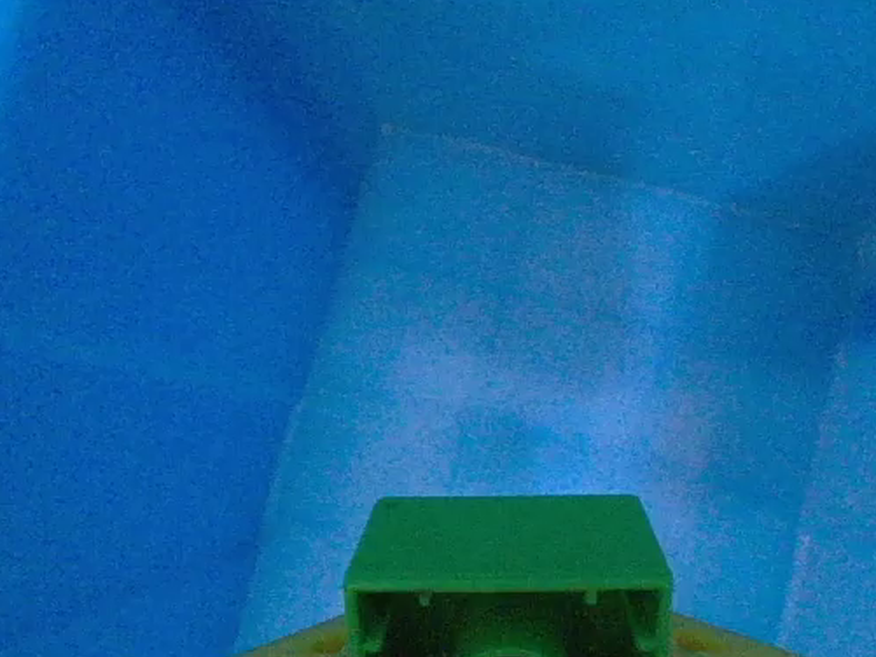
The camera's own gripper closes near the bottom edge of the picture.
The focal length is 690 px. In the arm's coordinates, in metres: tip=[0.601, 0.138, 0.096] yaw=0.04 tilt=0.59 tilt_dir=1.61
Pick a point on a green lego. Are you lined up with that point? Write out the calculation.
Green lego: at (509, 638)
Spot straight below the gripper: (511, 645)
Gap right in the picture ~ 0.000 m
Gap up in the picture ~ 0.006 m
Picture right, in the arm's axes = (cos(yaw), sin(yaw)) = (cos(0.04), sin(0.04)) = (0.999, 0.040)
Picture up, in the arm's axes = (-sin(yaw), cos(yaw)) = (-0.040, 0.999)
Move = gap right * picture right + gap up * picture up = 0.000 * (0.999, 0.040) + 0.006 * (-0.040, 0.999) = (0.000, 0.006) m
Target = tip + move = (0.601, 0.138) + (0.000, 0.006) = (0.601, 0.144) m
Distance to move = sqrt(0.000**2 + 0.006**2) = 0.006 m
Lined up (within 0.02 m)? 0.006 < 0.02, so yes
